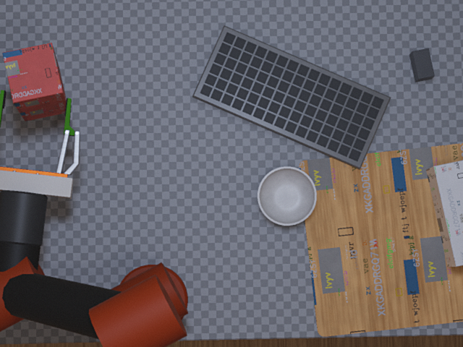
Question: Is the gap between the camera and the block at (422, 65) smaller than 1 m?
Answer: no

Question: Is the gap between the camera and the box at (35, 82) smaller than 0.9 m?
Answer: no

Question: Is the gap between the camera and point (343, 332) smaller than 2.6 m?
Answer: yes

